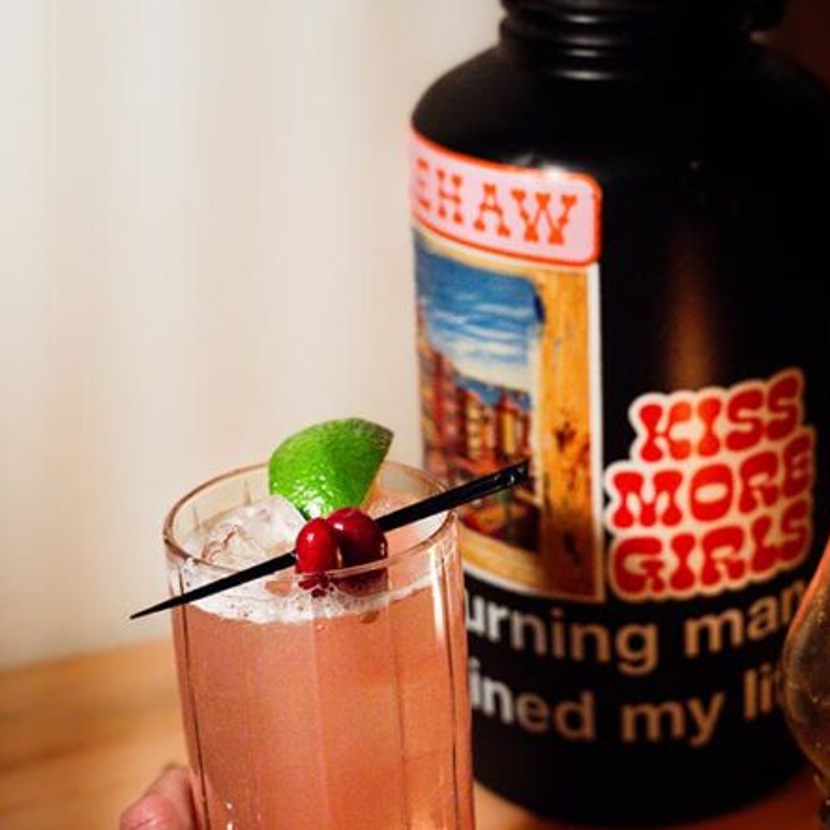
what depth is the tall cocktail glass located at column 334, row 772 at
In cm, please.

approx. 68.9 centimeters

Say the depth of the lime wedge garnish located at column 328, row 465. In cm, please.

approx. 69.2 centimeters

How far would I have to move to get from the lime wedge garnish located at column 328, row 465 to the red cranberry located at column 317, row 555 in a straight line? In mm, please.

approx. 38 millimeters

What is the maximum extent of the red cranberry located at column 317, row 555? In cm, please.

approx. 1.7 centimeters

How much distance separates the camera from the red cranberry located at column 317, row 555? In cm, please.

approx. 66.0 centimeters

